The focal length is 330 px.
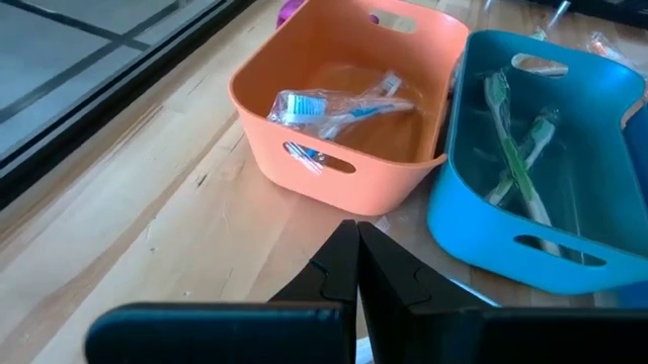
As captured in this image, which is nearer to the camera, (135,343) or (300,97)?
(135,343)

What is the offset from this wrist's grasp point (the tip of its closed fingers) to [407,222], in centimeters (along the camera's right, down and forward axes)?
(5.2, 1.0, 14.0)

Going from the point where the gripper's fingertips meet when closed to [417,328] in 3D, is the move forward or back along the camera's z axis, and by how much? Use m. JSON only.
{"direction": "back", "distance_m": 0.056}

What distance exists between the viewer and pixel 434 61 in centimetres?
31.8

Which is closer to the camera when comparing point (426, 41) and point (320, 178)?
point (320, 178)

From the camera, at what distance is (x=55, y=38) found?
176.5 cm

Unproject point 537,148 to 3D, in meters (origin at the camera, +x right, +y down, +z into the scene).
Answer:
(0.195, -0.034, 0.300)

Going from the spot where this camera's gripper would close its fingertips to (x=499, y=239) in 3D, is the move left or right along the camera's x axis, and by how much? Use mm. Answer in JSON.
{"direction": "right", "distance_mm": 90}

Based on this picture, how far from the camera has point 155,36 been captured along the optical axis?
1859 millimetres

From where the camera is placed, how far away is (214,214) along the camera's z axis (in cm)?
23.8

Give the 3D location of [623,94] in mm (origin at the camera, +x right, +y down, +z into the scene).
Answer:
(247, -75, 269)

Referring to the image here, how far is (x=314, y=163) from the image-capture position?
0.676 ft

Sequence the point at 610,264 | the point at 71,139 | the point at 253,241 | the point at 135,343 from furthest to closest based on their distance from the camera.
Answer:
the point at 71,139 → the point at 253,241 → the point at 610,264 → the point at 135,343

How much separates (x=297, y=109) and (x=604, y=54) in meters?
0.46

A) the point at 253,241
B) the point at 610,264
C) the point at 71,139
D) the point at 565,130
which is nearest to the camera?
the point at 610,264

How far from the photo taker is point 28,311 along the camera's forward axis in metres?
0.19

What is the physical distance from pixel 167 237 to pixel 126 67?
188 mm

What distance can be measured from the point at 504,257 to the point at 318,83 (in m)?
0.23

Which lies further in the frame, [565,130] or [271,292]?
[565,130]

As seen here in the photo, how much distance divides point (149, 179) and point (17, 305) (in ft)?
0.35

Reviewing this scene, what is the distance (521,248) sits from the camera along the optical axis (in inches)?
7.36

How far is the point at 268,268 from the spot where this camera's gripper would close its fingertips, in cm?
12.4

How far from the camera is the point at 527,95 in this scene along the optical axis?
0.31 m

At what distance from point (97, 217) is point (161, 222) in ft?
0.14

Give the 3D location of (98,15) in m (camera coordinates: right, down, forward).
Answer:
(-1.365, -1.017, 1.946)

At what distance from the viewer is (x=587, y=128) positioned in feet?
0.96

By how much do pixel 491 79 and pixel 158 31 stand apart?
2.11m
